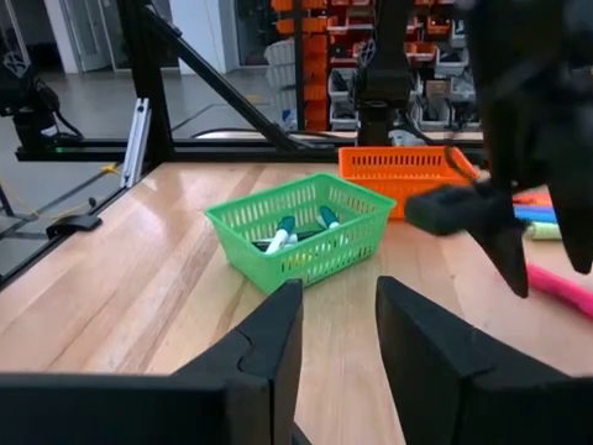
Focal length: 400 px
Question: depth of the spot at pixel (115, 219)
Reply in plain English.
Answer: Somewhere near 50.0cm.

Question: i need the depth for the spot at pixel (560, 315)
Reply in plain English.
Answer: Looks like 31.1cm.

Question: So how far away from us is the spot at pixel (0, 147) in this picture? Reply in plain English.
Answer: It's 269.0cm away.

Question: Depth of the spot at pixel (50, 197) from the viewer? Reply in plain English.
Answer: It's about 252.5cm away.

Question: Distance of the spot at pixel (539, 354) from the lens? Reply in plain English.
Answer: Its depth is about 27.6cm.

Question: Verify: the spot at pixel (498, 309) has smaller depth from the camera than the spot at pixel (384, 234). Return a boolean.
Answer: True

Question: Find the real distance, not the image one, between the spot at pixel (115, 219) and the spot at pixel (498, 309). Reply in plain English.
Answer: About 43.5cm, straight-line.

